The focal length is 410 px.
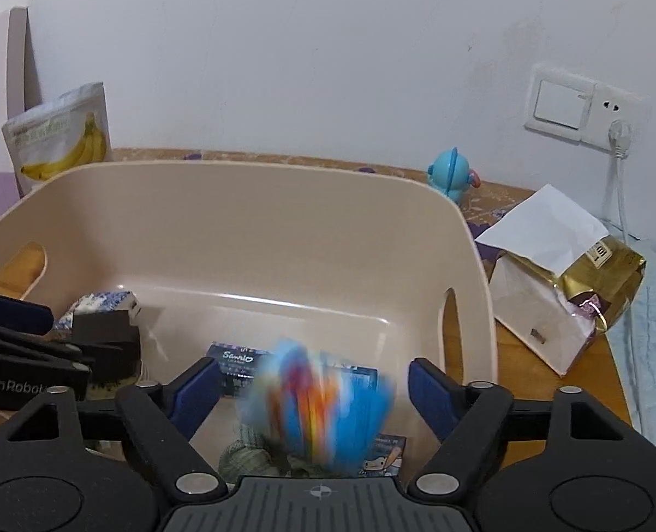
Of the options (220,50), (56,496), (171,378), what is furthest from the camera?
(220,50)

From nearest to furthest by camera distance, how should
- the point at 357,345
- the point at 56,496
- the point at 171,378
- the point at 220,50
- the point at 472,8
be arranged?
the point at 56,496 → the point at 171,378 → the point at 357,345 → the point at 472,8 → the point at 220,50

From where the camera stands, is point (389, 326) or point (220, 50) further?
point (220, 50)

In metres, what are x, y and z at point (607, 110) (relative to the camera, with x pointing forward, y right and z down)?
(0.417, 0.370, -0.206)

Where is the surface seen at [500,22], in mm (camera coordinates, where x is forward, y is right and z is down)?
(394, 208, -293)

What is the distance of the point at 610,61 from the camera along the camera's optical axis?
38.1 cm

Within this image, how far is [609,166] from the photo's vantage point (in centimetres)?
46.7

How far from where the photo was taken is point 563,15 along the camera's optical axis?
1.201ft

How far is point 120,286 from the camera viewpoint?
32.6 centimetres

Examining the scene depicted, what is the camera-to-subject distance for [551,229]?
30.7 cm

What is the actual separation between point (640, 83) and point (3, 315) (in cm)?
69.5

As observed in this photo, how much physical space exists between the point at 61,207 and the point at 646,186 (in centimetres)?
71.5

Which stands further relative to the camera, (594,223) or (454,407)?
(594,223)

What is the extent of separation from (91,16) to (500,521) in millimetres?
700

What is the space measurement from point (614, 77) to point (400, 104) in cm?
30.0

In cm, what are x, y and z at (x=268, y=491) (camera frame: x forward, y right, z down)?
(5.5, -0.9, 3.4)

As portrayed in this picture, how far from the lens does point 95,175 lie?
271mm

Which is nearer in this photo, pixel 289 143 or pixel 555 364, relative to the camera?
pixel 555 364

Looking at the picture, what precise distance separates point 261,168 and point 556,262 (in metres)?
0.22

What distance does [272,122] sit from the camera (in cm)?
53.3

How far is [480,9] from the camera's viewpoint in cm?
39.1

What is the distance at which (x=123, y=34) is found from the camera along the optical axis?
474 millimetres

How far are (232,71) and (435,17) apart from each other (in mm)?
273
